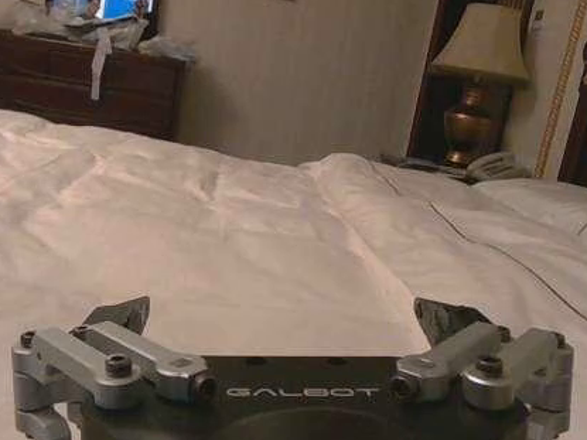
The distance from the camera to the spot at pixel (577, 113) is 7 feet.
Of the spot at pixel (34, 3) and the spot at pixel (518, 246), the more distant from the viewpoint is the spot at pixel (34, 3).
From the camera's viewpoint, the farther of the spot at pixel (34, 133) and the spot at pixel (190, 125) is the spot at pixel (190, 125).
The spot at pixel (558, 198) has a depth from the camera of 5 feet.
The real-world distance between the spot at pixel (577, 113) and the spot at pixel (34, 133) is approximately 6 feet.
